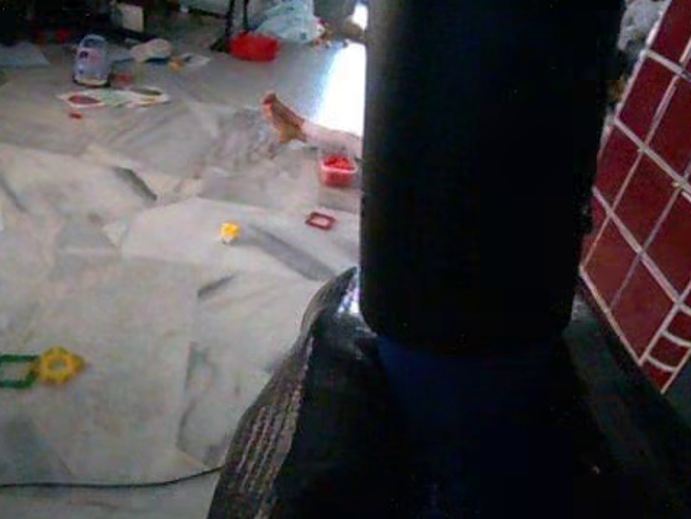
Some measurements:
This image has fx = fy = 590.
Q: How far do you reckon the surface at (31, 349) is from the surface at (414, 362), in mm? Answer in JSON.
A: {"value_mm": 1237}
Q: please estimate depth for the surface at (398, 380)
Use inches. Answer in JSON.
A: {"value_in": 2.5}
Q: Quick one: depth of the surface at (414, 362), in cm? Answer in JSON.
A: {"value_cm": 6.3}
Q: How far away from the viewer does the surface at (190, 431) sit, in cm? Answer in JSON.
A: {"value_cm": 105.2}
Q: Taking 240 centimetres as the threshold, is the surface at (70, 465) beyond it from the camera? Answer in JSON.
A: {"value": false}
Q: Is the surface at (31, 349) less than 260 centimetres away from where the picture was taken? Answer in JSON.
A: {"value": true}
